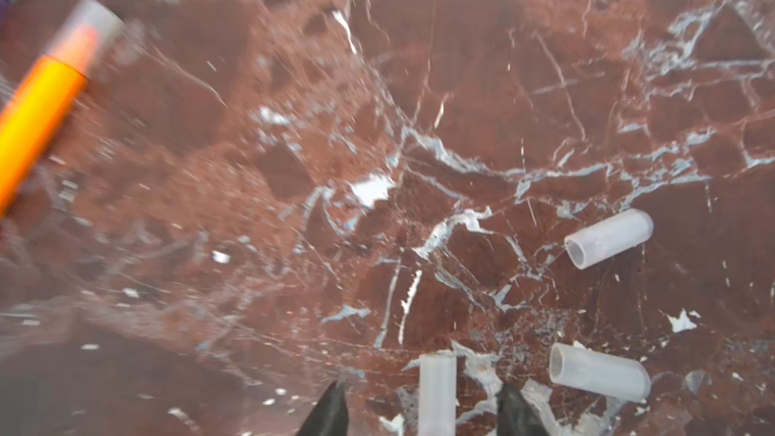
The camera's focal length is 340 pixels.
> What is the length of the translucent pen cap at pixel <90, 29> at its widest or tallest, whichever is longer?
1.4 in
